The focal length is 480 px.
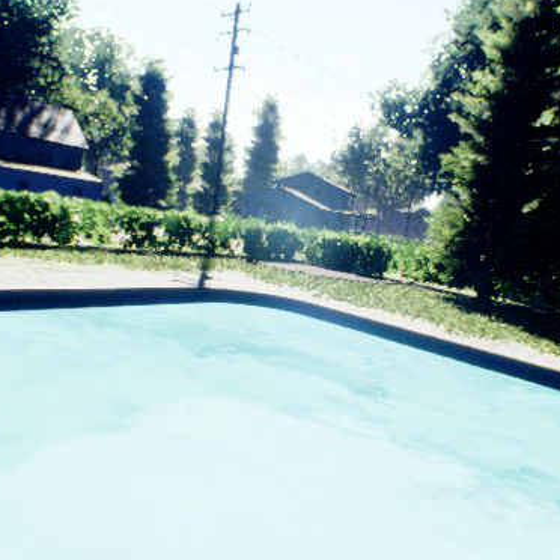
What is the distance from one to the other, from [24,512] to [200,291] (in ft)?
21.4

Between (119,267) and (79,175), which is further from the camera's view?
(79,175)

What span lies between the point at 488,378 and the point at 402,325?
2219 millimetres

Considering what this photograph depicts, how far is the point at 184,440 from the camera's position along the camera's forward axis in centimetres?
1054

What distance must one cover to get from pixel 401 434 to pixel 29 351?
8241 mm

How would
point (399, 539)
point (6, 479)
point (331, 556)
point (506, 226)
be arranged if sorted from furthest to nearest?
point (506, 226) → point (6, 479) → point (399, 539) → point (331, 556)

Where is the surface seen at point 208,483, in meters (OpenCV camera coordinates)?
(-1.28, 3.71, 8.78)

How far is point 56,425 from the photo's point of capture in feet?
35.1

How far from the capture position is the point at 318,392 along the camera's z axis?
1267cm

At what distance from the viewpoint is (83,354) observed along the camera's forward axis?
10.9 m

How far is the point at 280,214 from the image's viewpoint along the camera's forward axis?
66555 millimetres

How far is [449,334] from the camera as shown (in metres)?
11.0

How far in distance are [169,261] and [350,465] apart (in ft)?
34.1

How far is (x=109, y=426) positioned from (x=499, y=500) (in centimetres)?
828

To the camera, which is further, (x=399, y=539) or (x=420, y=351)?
(x=420, y=351)

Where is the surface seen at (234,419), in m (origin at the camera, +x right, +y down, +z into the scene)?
(-1.11, 3.47, 11.98)

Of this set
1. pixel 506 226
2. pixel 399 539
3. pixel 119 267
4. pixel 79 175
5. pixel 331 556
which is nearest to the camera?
pixel 331 556

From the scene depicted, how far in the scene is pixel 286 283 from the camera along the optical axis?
1613 centimetres

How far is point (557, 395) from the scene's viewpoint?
8.82 meters

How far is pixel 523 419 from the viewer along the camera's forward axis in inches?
363

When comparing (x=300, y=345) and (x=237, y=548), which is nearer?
(x=237, y=548)

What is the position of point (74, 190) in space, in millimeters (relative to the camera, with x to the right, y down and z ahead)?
(-20515, -8939, 49362)

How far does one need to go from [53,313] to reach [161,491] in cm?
436
